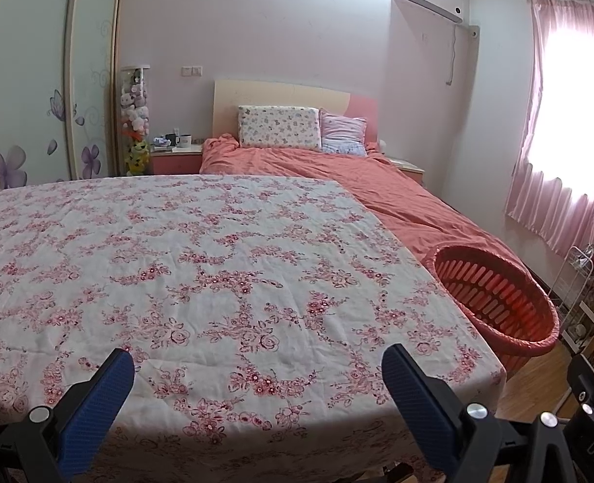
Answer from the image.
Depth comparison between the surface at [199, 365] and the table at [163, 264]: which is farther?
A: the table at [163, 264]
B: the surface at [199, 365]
A

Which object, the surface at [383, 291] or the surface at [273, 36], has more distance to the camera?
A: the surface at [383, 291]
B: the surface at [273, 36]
B

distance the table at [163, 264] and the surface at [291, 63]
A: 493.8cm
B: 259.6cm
B

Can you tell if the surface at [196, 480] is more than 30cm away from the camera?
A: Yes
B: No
B

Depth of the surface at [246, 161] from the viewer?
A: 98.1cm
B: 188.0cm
B

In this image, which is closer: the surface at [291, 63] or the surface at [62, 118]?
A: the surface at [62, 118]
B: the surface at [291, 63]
A

